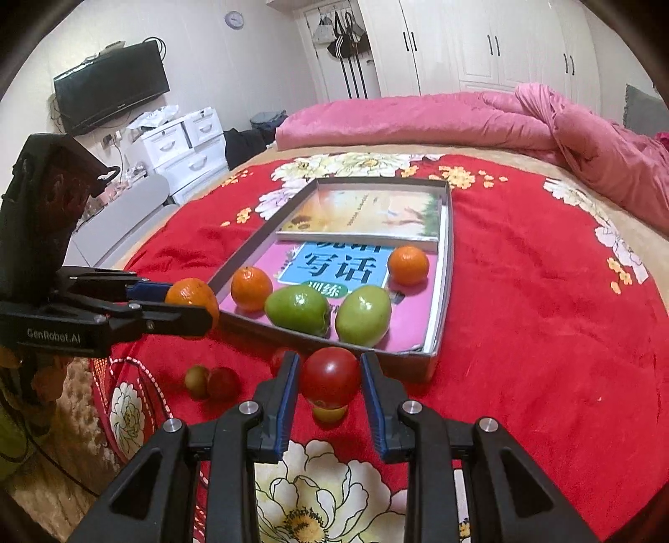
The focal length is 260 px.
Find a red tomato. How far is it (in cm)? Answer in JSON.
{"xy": [330, 378], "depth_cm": 10.5}
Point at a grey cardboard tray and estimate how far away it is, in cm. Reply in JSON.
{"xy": [412, 366], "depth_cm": 15.8}
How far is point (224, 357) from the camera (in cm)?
21.9
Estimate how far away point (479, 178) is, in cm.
35.5
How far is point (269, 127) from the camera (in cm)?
183.4
